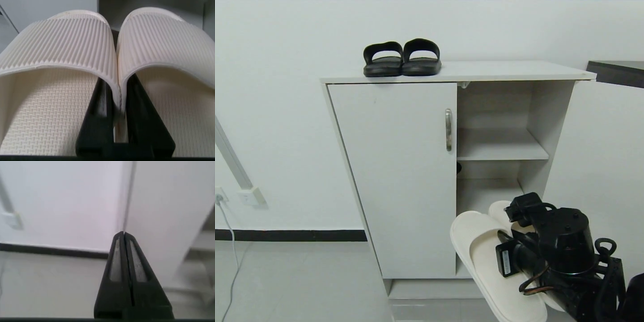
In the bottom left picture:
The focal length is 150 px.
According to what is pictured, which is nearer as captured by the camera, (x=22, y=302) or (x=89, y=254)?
(x=22, y=302)

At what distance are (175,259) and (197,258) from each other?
0.403 metres

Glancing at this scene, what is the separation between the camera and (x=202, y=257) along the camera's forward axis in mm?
890

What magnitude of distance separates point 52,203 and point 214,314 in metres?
1.144

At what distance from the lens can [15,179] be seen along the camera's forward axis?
2.419 feet

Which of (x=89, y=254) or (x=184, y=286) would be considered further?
(x=89, y=254)

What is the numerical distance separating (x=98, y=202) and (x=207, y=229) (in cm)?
59.9

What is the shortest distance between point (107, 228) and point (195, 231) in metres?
0.490

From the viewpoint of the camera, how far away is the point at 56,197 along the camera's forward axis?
0.784 metres

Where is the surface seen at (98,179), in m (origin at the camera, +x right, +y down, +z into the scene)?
(-0.044, -0.305, 0.717)

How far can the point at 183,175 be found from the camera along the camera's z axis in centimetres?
40.8

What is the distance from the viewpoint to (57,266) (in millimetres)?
982

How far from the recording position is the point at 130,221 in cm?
51.0

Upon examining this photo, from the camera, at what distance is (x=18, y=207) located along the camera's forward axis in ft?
2.726

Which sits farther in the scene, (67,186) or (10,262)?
(10,262)

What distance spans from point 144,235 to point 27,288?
75.2 cm

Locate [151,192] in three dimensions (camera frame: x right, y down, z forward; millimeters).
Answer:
(133, -151, 442)

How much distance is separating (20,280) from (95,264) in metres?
0.473

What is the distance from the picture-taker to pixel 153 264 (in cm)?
64.9

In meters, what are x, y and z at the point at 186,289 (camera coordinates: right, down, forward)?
(0.432, 0.261, 0.778)

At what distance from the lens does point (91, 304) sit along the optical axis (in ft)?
2.596
